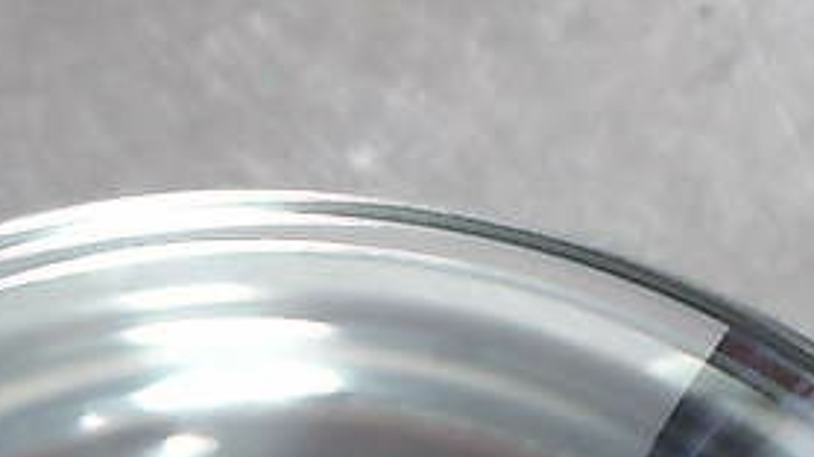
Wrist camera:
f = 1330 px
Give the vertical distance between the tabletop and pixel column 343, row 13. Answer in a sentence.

It's 0.0 inches up.

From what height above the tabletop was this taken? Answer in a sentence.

It's 12.4 inches up.

